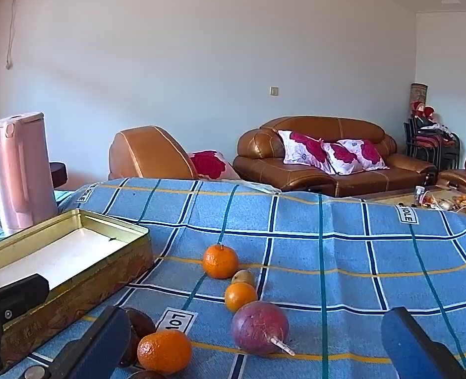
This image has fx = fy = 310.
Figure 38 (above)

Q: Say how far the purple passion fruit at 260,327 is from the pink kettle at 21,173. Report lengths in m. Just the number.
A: 0.47
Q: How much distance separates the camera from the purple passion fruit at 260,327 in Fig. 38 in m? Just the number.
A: 0.24
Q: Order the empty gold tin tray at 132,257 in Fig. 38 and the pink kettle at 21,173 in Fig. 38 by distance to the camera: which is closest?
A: empty gold tin tray
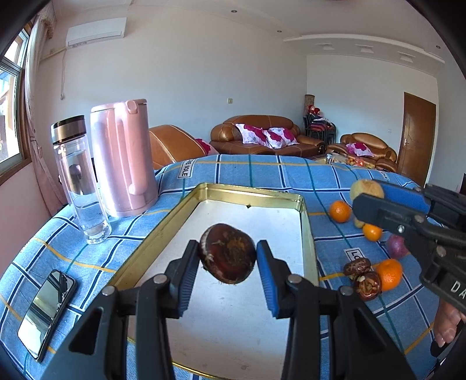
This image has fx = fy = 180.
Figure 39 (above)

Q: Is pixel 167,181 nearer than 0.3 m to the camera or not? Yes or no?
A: No.
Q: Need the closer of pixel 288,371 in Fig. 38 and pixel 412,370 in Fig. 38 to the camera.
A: pixel 412,370 in Fig. 38
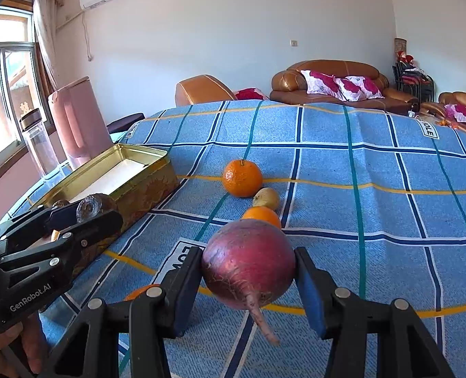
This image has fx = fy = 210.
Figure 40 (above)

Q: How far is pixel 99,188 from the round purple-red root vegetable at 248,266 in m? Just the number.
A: 0.34
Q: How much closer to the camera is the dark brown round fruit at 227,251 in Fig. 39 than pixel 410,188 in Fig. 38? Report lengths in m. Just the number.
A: 2.66
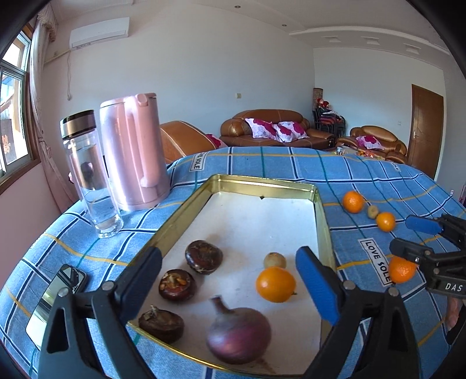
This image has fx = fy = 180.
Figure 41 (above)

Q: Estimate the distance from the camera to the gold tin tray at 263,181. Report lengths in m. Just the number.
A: 0.32
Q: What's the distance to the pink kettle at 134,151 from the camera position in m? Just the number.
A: 0.28
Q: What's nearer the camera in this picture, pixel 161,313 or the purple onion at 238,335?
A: purple onion at 238,335
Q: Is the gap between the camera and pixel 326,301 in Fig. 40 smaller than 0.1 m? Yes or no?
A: Yes.
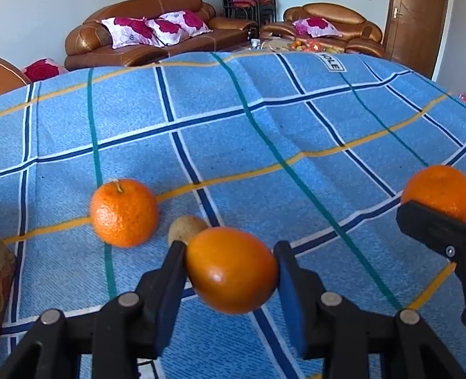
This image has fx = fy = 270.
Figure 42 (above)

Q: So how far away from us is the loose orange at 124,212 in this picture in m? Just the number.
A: 0.15
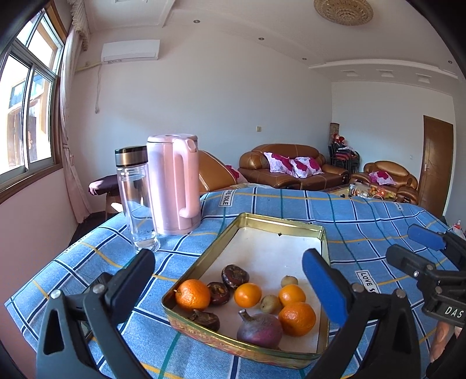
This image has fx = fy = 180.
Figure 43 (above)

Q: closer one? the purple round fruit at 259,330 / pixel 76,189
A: purple round fruit at 259,330
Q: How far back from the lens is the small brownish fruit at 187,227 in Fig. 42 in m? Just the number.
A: 0.16
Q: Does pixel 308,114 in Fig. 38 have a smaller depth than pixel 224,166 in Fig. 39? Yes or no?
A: No.
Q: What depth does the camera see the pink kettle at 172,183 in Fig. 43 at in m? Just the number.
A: 0.37
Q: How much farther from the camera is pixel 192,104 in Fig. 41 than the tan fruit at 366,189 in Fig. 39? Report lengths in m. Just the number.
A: 2.16
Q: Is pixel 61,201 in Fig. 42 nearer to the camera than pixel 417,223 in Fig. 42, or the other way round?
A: pixel 417,223 in Fig. 42
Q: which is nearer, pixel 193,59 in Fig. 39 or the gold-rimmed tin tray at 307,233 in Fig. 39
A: gold-rimmed tin tray at 307,233 in Fig. 39
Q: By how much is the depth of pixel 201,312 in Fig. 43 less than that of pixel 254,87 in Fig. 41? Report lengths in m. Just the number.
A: 2.48
